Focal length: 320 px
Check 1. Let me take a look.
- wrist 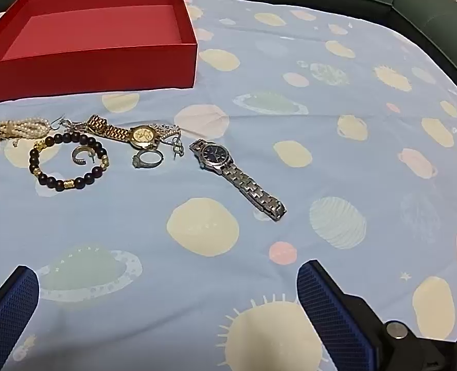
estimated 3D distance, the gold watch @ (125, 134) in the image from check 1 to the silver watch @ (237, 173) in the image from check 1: 9.7 cm
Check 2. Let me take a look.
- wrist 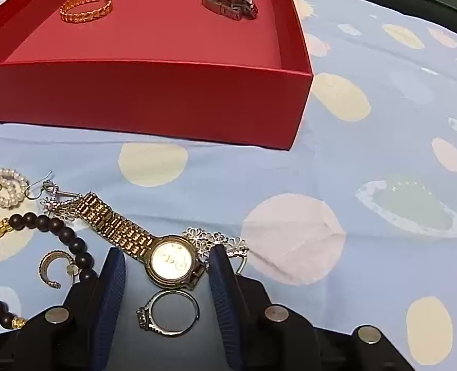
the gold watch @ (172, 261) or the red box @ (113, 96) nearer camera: the gold watch
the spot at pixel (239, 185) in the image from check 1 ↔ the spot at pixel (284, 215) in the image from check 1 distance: 3.9 cm
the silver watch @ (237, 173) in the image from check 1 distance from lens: 24.1 cm
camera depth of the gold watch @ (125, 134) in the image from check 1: 25.0 cm
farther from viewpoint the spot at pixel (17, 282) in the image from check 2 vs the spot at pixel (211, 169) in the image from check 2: the spot at pixel (211, 169) in the image from check 2
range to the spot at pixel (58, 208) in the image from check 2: 13.7 cm
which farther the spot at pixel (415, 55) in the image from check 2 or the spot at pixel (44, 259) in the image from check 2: the spot at pixel (415, 55) in the image from check 2
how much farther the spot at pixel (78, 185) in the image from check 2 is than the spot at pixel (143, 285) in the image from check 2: 2.3 cm
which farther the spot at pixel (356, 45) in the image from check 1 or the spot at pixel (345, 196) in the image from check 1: the spot at pixel (356, 45) in the image from check 1
